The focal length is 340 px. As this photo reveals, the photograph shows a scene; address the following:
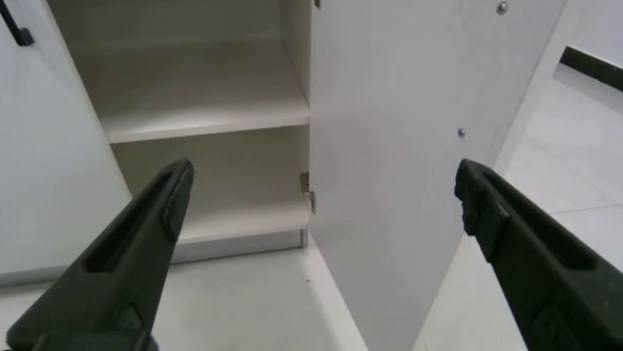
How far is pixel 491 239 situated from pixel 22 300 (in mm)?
1030

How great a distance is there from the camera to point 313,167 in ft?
2.213

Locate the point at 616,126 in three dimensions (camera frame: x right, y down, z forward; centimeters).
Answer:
(110.0, -17.6, 126.0)

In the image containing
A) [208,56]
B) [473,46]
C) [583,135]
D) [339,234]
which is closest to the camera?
[473,46]

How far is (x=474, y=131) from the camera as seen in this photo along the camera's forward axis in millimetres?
249

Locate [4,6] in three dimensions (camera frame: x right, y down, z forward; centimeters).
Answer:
(-38.8, -21.4, 42.1)

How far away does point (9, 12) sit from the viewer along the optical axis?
43.5 cm

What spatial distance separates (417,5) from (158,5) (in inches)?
30.26

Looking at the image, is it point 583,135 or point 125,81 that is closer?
point 125,81

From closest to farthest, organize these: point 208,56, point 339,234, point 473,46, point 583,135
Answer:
point 473,46 → point 339,234 → point 208,56 → point 583,135

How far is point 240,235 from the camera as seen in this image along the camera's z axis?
30.09 inches

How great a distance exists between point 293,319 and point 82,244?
47.8cm

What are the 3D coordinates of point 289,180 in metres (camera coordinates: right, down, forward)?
(-0.058, 0.012, 0.856)

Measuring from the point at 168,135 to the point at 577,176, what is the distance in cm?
120.1

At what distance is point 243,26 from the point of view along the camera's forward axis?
2.981 ft

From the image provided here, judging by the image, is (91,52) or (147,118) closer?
(147,118)

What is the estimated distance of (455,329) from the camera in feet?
2.359

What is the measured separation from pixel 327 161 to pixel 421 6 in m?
0.334

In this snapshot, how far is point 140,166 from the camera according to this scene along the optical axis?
2.704ft

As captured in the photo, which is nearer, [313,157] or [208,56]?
[313,157]

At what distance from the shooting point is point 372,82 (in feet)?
1.265

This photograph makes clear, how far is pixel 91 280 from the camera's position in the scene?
7.1 centimetres

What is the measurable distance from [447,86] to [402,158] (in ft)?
0.319
